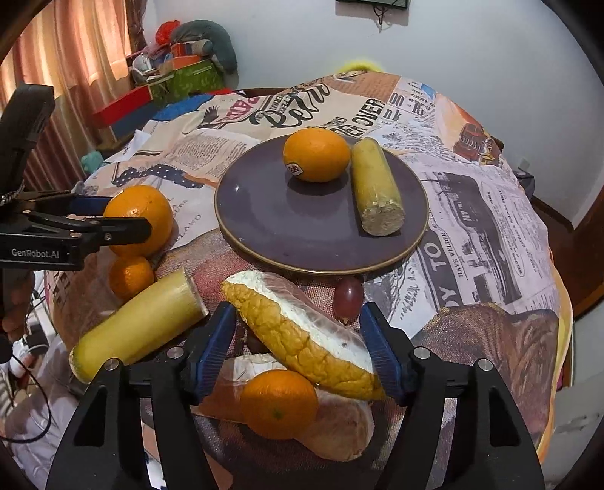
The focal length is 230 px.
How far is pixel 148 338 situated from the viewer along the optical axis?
11.2cm

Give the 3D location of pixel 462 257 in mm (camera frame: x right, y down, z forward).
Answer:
(143, 6, 162)

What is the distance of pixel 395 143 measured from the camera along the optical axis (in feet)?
1.013

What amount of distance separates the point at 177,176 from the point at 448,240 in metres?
0.280

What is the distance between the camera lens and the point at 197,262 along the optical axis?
0.544ft

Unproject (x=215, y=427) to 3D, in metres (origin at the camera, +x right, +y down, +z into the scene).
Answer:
(-0.043, 0.096, 0.094)

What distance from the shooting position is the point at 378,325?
8.8 cm

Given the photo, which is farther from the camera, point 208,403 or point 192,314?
point 192,314

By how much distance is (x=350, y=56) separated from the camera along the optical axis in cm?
99.0

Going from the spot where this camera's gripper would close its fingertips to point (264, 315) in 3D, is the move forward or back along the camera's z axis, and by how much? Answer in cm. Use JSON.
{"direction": "back", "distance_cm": 2.6}

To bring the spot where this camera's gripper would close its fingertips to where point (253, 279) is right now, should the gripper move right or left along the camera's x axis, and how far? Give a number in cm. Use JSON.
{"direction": "left", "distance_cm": 2.3}

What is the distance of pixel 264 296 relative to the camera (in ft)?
0.362

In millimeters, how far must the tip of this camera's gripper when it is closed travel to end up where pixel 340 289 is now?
31

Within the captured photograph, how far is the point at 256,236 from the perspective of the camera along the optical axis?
17.5cm

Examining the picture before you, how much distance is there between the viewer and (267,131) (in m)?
0.295

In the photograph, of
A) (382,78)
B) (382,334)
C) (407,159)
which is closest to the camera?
(382,334)

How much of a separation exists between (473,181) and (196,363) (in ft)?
1.086

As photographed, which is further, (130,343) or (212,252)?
(212,252)

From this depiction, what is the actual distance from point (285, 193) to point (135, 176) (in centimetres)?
22.3

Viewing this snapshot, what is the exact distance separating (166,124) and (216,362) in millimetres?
465

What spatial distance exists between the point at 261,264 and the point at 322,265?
0.044 meters

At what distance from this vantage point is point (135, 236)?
0.444 feet

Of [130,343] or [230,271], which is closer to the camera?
[130,343]

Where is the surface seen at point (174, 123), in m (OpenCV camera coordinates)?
(-0.233, -0.243, 0.358)

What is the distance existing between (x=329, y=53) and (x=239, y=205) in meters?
1.425

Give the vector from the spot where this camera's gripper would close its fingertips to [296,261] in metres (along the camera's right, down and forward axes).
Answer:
(0.000, -0.029, 0.027)

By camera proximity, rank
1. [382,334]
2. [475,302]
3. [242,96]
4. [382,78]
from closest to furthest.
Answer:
[382,334]
[475,302]
[382,78]
[242,96]
